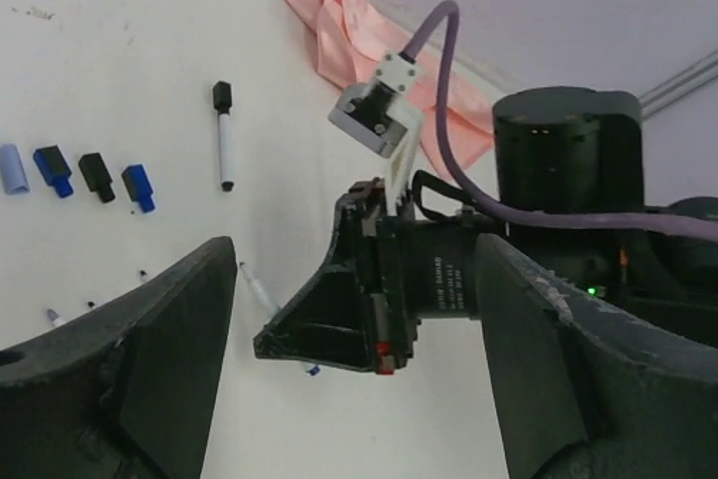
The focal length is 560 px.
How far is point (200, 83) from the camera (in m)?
0.482
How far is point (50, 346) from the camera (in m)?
0.079
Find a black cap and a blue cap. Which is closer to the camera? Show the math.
Black cap: at (220, 90), depth ≈ 47.7 cm
Blue cap: at (15, 179), depth ≈ 33.0 cm
Compare the depths: 33.0 < 47.7
Closer: blue cap
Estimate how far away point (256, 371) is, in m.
0.384
